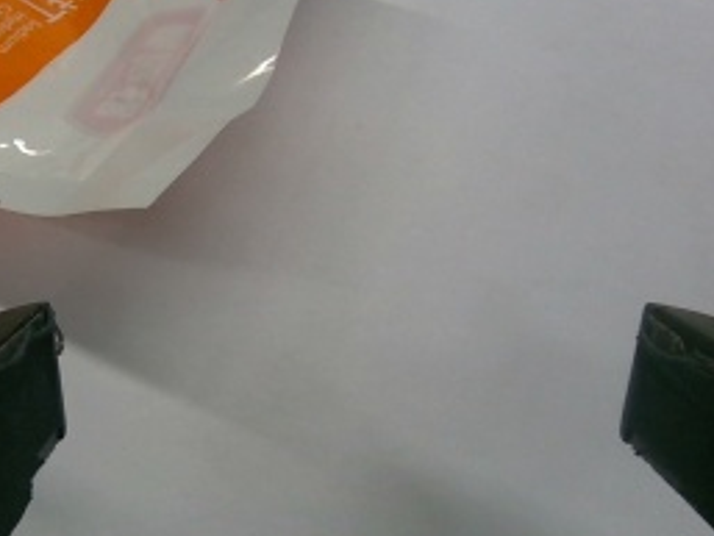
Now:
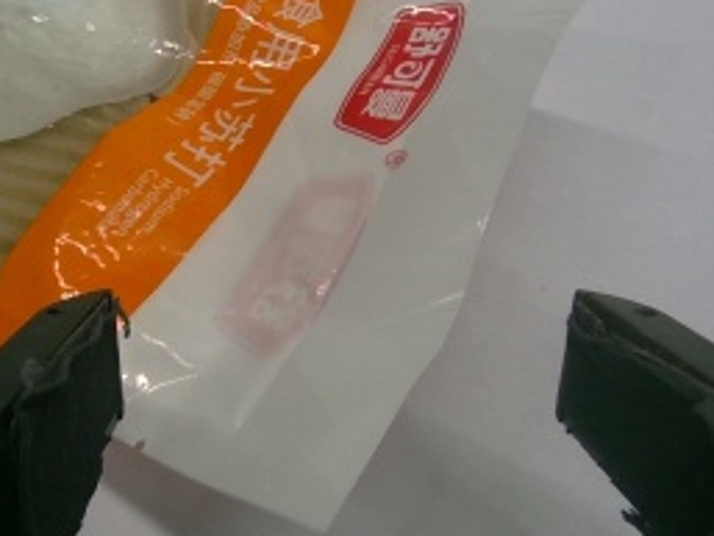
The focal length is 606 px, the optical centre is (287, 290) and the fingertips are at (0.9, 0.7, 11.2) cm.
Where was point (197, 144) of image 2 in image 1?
out of view
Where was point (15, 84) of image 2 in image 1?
out of view
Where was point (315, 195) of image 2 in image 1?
[156, 24]
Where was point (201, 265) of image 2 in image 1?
[54, 79]
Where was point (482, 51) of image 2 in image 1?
out of view
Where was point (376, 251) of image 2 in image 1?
[204, 55]
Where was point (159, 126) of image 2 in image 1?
out of view
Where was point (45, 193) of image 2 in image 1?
out of view
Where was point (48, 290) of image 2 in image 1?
out of view
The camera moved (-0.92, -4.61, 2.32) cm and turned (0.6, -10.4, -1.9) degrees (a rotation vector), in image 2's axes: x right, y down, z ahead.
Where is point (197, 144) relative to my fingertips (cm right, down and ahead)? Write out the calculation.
In image 1: out of view, so can't triangulate
Depth by eye ≈ 15.6 cm
Right of the camera = (x − centre x) × depth ÷ focal length = (197 − 287) × 15.6 ÷ 606 = -2.3 cm
Down from the camera = (y − centre y) × depth ÷ focal length = (144 − 290) × 15.6 ÷ 606 = -3.8 cm
Offset = (right, down, depth) − fingertips = (-2.3, -3.8, 15.6) − (0.9, 0.7, 11.2) = (-3.2, -4.5, 4.4) cm
Would the fingertips close on that exact spot? no
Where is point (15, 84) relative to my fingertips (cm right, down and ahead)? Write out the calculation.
In image 1: out of view, so can't triangulate
Depth by eye ≈ 16.5 cm
Right of the camera = (x − centre x) × depth ÷ focal length = (15 − 287) × 16.5 ÷ 606 = -7.4 cm
Down from the camera = (y − centre y) × depth ÷ focal length = (84 − 290) × 16.5 ÷ 606 = -5.6 cm
Offset = (right, down, depth) − fingertips = (-7.4, -5.6, 16.5) − (0.9, 0.7, 11.2) = (-8.3, -6.3, 5.3) cm
Would the fingertips close on that exact spot? no
